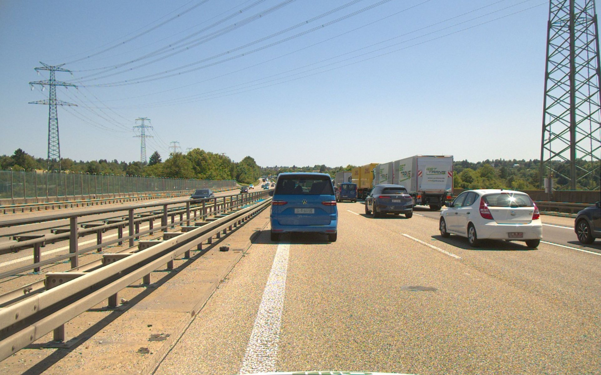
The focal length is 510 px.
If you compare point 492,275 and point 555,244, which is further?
point 555,244

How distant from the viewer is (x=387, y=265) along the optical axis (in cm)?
980

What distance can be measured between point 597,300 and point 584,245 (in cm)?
742

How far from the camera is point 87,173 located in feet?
192

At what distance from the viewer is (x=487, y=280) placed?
8.35 metres

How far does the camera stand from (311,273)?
902cm

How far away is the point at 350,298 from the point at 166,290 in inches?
99.5

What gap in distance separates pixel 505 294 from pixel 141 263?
5016 mm

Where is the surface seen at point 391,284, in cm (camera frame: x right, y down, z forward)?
(134, 149, 785)

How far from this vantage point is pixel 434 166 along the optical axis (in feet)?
113

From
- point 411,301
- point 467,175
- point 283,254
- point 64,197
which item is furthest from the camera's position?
point 64,197

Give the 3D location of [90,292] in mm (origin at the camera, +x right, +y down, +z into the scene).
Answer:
(-1851, 888, 4362)

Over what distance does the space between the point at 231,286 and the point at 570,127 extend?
274 ft

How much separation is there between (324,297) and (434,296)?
154cm

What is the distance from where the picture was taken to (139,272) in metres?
5.61

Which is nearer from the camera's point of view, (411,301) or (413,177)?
(411,301)

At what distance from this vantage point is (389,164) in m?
43.9

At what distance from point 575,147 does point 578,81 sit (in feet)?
39.2

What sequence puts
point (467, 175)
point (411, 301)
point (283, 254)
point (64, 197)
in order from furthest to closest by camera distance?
1. point (64, 197)
2. point (467, 175)
3. point (283, 254)
4. point (411, 301)

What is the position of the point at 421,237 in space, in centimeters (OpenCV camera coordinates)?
(363, 157, 1577)

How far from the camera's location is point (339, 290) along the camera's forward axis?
745 cm

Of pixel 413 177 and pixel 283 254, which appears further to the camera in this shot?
pixel 413 177

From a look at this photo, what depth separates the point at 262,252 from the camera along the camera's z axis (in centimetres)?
1154
